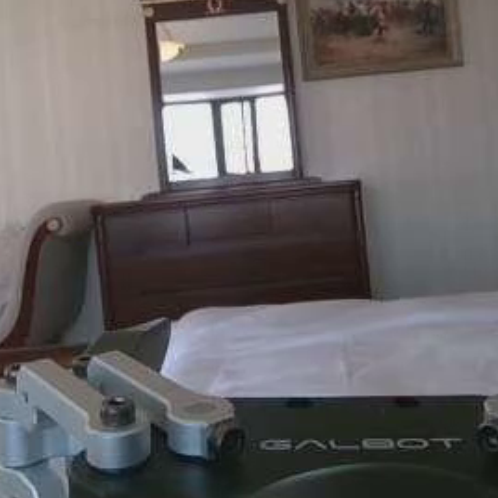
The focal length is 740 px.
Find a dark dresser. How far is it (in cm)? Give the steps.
Pixel: (261, 244)
Edges: (99, 266), (363, 232)
Span in the image = sqrt((363 - 99)**2 + (266 - 232)**2) = 266 px
Real span ~ 114.0 cm
Distance = focal length * real span / span in the image = 740 * 114.0 / 266 = 317.1 cm
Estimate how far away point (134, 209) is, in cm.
314.7
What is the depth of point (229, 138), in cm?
361.6
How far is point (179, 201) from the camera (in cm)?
315.2
